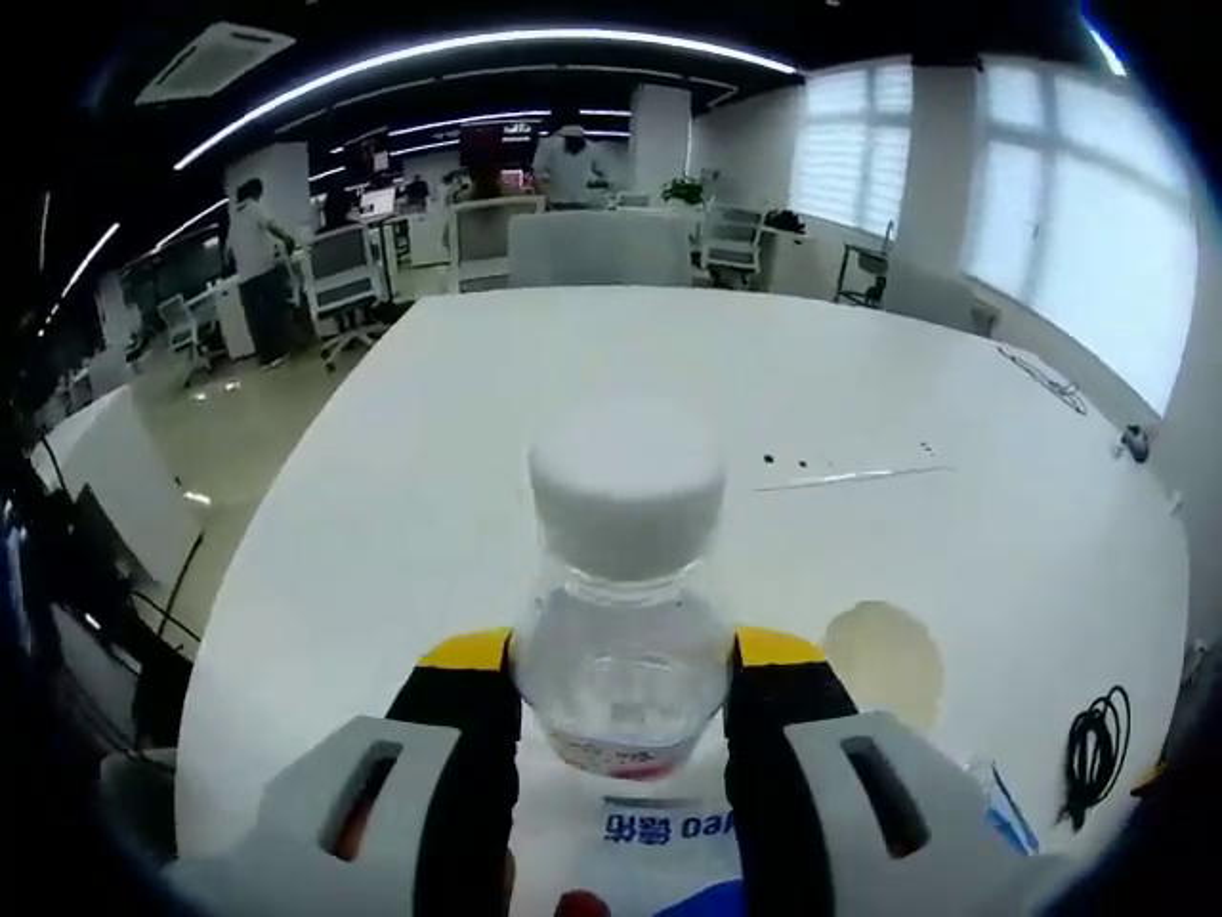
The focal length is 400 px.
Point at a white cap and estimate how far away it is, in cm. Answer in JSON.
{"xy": [627, 507], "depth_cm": 5.4}
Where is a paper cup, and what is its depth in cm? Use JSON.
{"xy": [883, 660], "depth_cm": 12.2}
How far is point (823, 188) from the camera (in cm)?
292.4
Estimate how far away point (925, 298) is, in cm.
117.5
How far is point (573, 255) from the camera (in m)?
0.832
